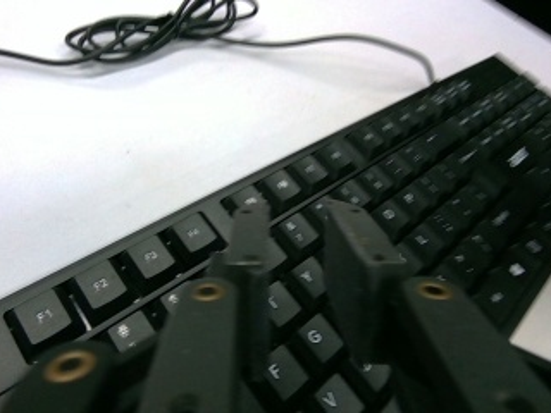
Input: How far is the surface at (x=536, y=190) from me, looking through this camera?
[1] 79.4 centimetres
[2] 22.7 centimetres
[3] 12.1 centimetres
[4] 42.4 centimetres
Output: [2] 22.7 centimetres
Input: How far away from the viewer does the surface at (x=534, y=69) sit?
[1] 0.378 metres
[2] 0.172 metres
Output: [1] 0.378 metres
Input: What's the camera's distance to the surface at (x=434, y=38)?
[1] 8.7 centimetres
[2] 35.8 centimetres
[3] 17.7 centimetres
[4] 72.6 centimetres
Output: [2] 35.8 centimetres
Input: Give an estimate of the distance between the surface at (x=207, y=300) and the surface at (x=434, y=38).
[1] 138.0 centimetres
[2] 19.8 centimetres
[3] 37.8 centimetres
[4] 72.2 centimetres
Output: [3] 37.8 centimetres
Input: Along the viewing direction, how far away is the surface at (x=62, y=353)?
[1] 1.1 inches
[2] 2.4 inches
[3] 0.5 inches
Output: [2] 2.4 inches
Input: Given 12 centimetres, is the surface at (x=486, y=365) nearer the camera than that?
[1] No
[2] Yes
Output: [2] Yes
